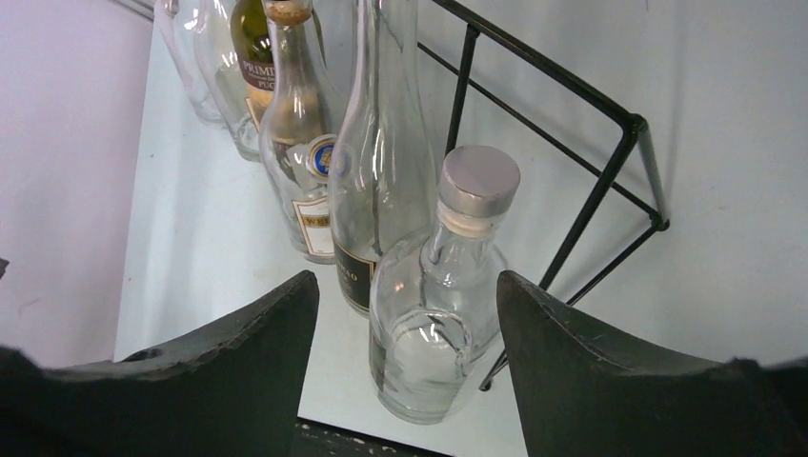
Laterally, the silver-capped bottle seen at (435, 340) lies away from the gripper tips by 0.017 metres to the right.
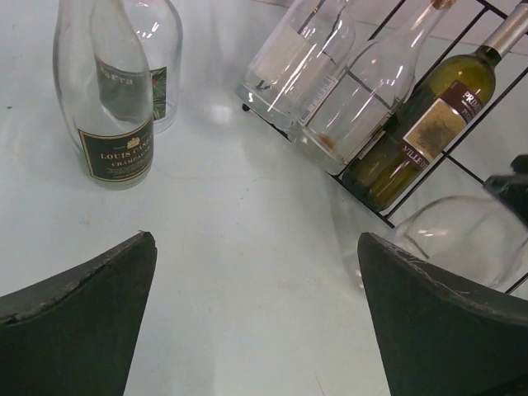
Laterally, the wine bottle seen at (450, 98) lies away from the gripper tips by 0.218 metres to the right.
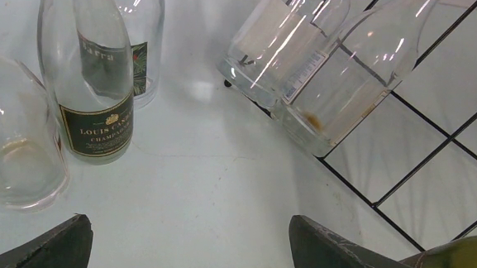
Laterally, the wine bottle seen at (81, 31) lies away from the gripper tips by 0.081 metres to the left.
